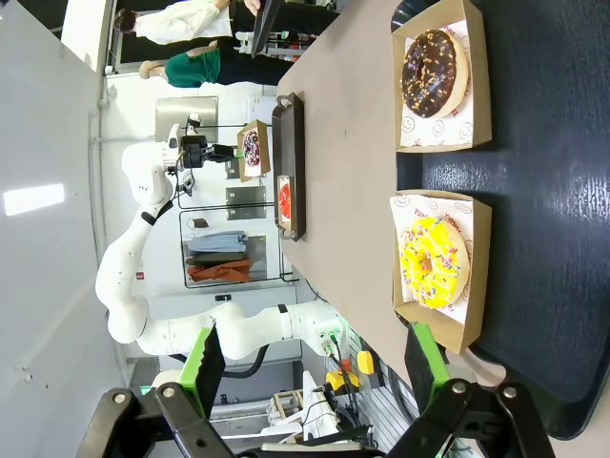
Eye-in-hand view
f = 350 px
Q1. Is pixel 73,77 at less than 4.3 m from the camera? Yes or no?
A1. yes

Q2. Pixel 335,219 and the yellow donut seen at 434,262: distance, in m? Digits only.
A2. 0.38

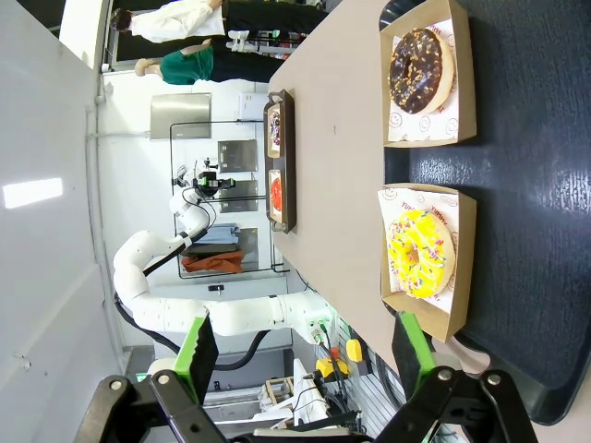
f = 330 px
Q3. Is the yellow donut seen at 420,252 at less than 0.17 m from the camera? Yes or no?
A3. no

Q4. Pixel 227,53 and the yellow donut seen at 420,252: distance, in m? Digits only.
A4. 2.84

